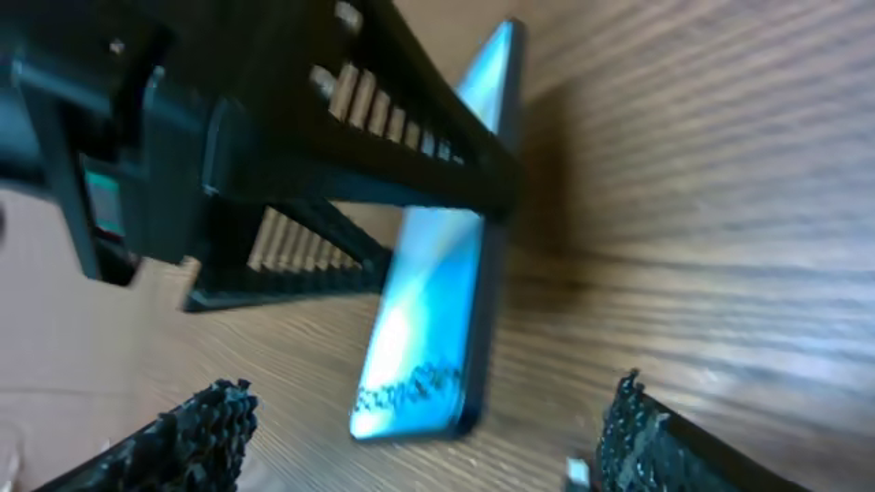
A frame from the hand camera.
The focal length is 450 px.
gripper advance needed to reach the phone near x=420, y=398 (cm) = 2
